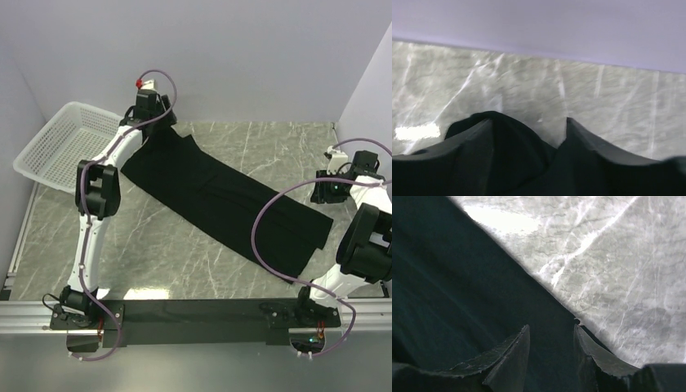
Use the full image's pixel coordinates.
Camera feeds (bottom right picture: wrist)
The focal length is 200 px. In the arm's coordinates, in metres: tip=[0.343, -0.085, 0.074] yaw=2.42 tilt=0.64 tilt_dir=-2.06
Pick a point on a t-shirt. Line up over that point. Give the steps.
T-shirt: pixel (452, 286)
Going straight down, the gripper lands at: (563, 308)
Gap right in the image ≈ -0.126 m
Gap up in the image ≈ 0.020 m
Image right, in the arm's axes = (cos(yaw), sin(yaw)) = (cos(2.42), sin(2.42)) = (-0.751, 0.661)
Image up, in the arm's axes = (-sin(yaw), cos(yaw)) = (-0.661, -0.751)
Move = gap right × image right + gap up × image up = -0.126 × (-0.751, 0.661) + 0.020 × (-0.661, -0.751) = (0.081, -0.098) m
New position = tip + move = (0.343, -0.085) + (0.081, -0.098) = (0.424, -0.183) m
Distance to move = √(0.081² + (-0.098)²) = 0.127 m
Lined up to begin with (within 0.02 m)? 0.127 ≥ 0.02, so no
